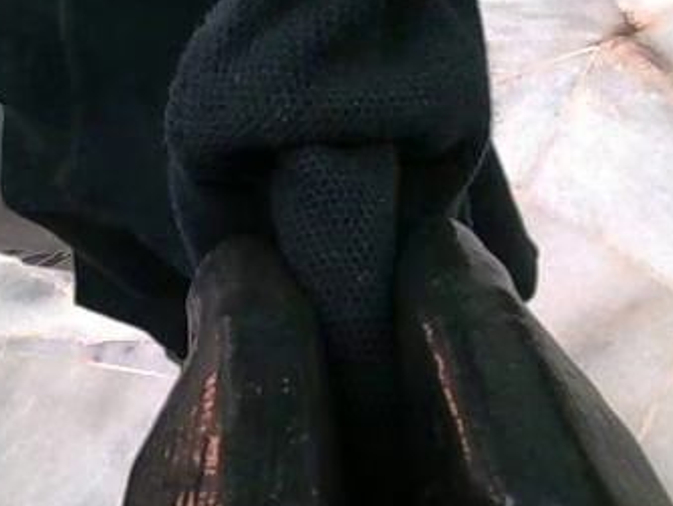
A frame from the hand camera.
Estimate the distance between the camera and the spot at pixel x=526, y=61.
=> The z-distance from the camera to the spot at pixel x=526, y=61 is 1022 mm.
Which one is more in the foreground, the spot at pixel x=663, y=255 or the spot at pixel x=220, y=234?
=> In this photo, of the spot at pixel x=663, y=255 and the spot at pixel x=220, y=234, the one closer to the camera is the spot at pixel x=220, y=234.
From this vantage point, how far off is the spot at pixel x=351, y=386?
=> The distance between the lens and the spot at pixel x=351, y=386 is 74 mm.
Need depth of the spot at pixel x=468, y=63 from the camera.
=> The spot at pixel x=468, y=63 is at a depth of 86 mm.
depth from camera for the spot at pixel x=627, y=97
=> The camera sees the spot at pixel x=627, y=97 at a depth of 974 mm.
